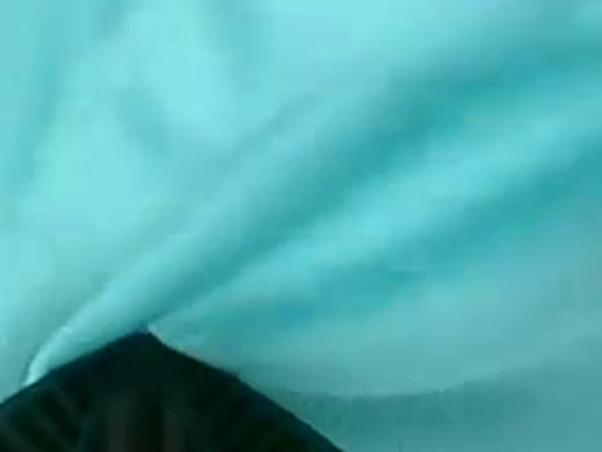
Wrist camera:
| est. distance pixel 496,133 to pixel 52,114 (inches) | 1.9 |
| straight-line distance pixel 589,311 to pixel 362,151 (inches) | 1.3 |
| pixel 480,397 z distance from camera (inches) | 5.0 |
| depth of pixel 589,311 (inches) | 4.8 |
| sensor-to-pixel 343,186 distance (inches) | 4.5 |
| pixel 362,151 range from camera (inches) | 4.4 |
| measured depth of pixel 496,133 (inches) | 4.4 |
